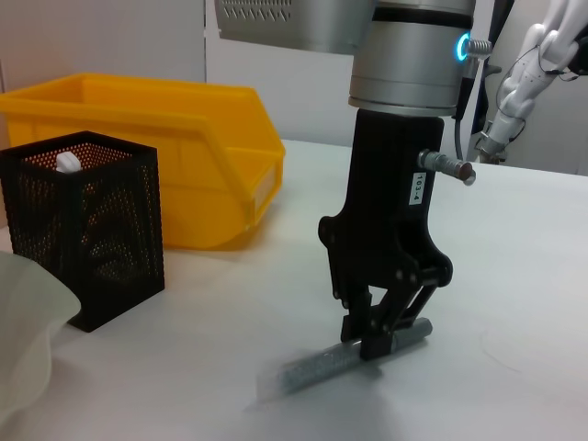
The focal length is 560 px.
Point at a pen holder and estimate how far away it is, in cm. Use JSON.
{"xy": [92, 239], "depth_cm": 35.1}
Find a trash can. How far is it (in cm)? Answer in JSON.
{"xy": [184, 138], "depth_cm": 43.4}
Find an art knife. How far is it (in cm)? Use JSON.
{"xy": [312, 366], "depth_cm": 33.7}
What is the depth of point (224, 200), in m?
0.454
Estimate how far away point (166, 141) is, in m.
0.439
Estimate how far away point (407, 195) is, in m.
0.283
